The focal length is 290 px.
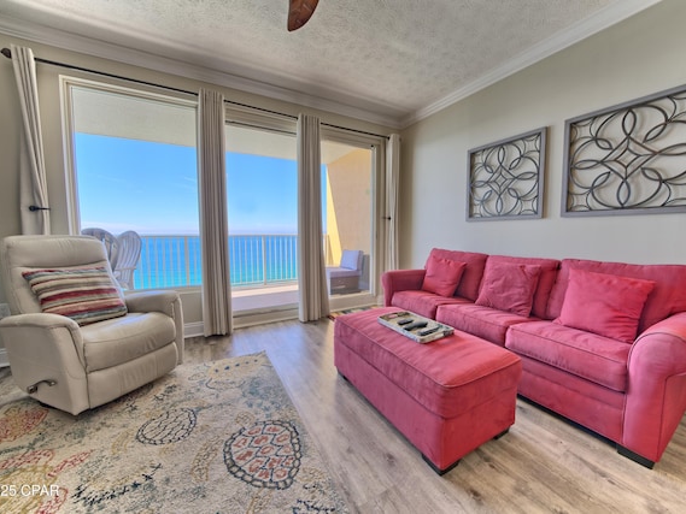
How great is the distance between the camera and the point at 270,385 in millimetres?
2059

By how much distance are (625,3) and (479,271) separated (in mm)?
2173

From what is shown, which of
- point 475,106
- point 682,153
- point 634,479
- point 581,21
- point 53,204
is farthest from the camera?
point 475,106

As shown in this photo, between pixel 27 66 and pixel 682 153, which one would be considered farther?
pixel 27 66

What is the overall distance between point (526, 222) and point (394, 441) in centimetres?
223

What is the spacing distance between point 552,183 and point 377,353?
2148mm

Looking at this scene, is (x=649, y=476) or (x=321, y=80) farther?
(x=321, y=80)

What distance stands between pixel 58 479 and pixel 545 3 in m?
3.92

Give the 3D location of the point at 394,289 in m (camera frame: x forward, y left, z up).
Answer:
(2.97, -0.55, -0.34)

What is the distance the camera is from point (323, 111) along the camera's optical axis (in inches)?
141

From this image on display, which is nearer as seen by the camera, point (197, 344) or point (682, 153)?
point (682, 153)

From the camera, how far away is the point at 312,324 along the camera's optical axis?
11.3 ft

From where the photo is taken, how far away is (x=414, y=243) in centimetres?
402

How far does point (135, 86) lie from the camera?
2.75 metres

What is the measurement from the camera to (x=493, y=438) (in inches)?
58.2

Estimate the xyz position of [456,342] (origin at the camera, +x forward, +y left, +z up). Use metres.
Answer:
(1.55, -0.63, -0.47)

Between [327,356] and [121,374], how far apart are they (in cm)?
141

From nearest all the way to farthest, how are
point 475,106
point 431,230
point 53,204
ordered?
point 53,204 → point 475,106 → point 431,230

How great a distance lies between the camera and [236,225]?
5199 millimetres

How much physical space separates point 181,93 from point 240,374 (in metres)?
2.70

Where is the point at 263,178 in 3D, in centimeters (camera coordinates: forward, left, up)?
(570, 152, 152)

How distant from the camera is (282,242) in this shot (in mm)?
5640

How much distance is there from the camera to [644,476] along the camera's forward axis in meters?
1.21
